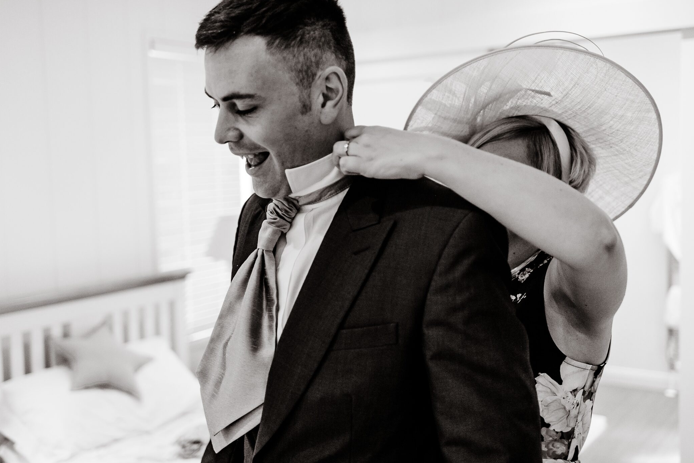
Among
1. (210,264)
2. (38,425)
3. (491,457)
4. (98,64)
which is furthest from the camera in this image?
(210,264)

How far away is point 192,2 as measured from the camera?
152 inches

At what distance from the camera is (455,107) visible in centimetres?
126

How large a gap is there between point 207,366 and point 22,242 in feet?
7.72

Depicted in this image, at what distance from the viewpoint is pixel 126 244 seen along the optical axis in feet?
11.7

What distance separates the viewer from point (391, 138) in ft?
3.20

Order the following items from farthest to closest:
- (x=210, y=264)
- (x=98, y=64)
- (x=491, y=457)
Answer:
(x=210, y=264) > (x=98, y=64) > (x=491, y=457)

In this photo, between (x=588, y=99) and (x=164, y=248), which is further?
(x=164, y=248)

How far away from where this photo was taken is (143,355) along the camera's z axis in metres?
3.18

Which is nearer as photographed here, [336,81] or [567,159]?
[336,81]

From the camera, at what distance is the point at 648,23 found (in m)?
3.07

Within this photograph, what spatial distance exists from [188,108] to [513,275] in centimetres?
301

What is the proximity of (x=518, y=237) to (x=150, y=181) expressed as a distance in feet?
9.26

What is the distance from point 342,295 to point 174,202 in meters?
3.08

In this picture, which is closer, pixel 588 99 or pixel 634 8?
pixel 588 99

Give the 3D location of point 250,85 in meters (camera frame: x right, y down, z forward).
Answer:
(-0.13, -0.20, 0.91)

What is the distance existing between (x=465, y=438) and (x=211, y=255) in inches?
122

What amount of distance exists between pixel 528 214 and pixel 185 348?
3133mm

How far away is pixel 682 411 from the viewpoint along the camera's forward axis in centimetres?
309

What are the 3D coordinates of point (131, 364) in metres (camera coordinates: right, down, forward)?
(-1.02, 0.63, 3.08)

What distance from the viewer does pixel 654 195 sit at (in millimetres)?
5226

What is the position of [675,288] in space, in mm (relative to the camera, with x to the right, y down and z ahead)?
(2446, 426, 4945)

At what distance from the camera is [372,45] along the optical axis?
391cm
